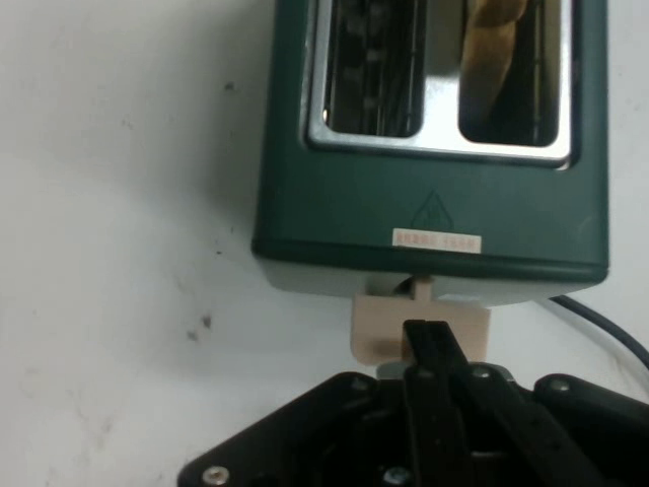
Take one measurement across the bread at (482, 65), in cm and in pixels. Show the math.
True size ≈ 1.8 cm
Opposite edges: (461, 60), (508, 72)
Apparent size = √((508 − 461)² + (72 − 60)²) = 49 px
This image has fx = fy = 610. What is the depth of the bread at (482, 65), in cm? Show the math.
Depth = focal length × true size ÷ apparent size = 610 × 1.8 ÷ 49 = 22.4 cm
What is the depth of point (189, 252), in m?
0.384
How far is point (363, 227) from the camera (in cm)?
22.1
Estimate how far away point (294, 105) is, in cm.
22.4
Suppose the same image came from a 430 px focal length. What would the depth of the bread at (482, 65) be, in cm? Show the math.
Depth = focal length × true size ÷ apparent size = 430 × 1.8 ÷ 49 = 15.8 cm
